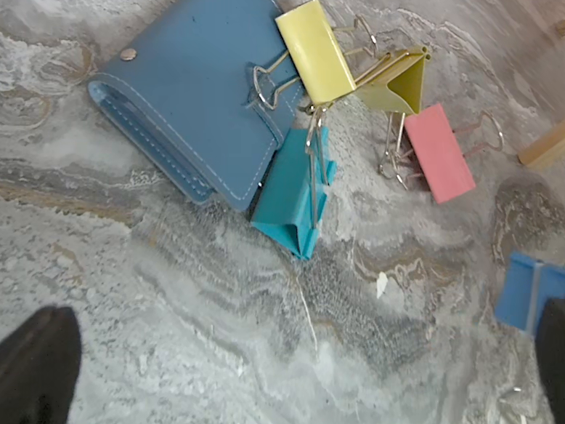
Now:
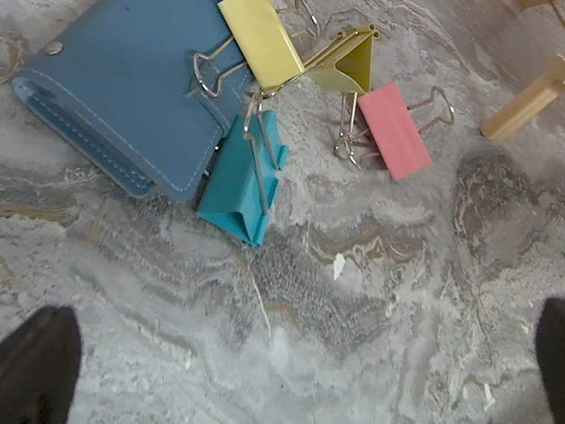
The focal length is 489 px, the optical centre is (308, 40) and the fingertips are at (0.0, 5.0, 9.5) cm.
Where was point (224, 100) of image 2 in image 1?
[279, 113]
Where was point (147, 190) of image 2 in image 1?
[207, 197]
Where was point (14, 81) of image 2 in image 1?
[89, 84]
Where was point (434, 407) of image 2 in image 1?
out of view
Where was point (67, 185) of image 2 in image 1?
[133, 187]
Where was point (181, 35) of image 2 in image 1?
[241, 47]
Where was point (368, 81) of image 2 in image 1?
[418, 101]
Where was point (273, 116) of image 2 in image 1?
[325, 131]
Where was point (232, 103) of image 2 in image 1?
[285, 117]
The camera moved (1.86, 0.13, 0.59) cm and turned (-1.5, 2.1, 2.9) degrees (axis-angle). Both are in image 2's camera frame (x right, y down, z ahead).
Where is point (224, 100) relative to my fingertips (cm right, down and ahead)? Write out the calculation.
Match in image 1: (279, 113)
Lens distortion: small
Without the rotation = (279, 113) rotated by (1.5, -2.1, -2.9) degrees = (265, 102)
Disparity in x = 265 - 224 = 41 px
Pixels from centre = 265 - 308 = -43 px
Depth = (focal length * move right - pixels from centre * move ahead) / disparity = (489 * 1.86 - (-43) * 0.59) / 41 = (909.54 - (-25.37)) / 41 = 934.91 / 41 = 22.8 cm
Right of the camera: about -3.9 cm
Down from the camera: about 2.6 cm
Offset = (right, down, depth) - fingertips = (-3.9, 2.6, 22.8) - (0.0, 5.0, 9.5) = (-3.9, -2.4, 13.3) cm
Between the fingers? no
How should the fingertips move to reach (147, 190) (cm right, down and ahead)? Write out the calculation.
Match in image 1: (207, 197)
Lens distortion: small
Without the rotation = (207, 197) rotated by (1.5, -2.1, -2.9) degrees = (197, 190)
Disparity in x = 197 - 147 = 50 px
Pixels from centre = 197 - 308 = -111 px
Depth = (focal length * move right - pixels from centre * move ahead) / disparity = (489 * 1.86 - (-111) * 0.59) / 50 = (909.54 - (-65.49)) / 50 = 975.03 / 50 = 19.5 cm
Right of the camera: about -6.4 cm
Down from the camera: about 5.6 cm
Offset = (right, down, depth) - fingertips = (-6.4, 5.6, 19.5) - (0.0, 5.0, 9.5) = (-6.4, 0.6, 10.0) cm
Between the fingers? no
